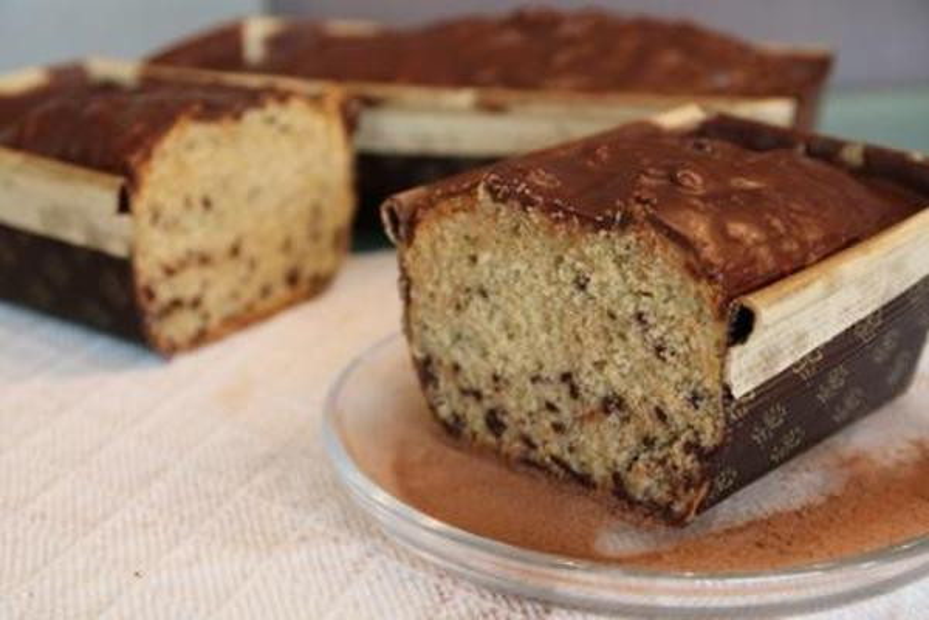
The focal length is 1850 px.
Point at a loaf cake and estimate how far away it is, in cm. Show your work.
Location: (510, 79)
Edges: (157, 61), (826, 75)
Span in pixels = sqrt((826 - 157)^2 + (75 - 61)^2) = 669 px
Physical span: about 19.0 cm
Distance = focal length * physical span / span in pixels = 1850 * 19.0 / 669 = 52.5 cm
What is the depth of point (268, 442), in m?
0.42
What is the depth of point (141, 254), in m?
0.45
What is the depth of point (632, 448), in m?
0.39
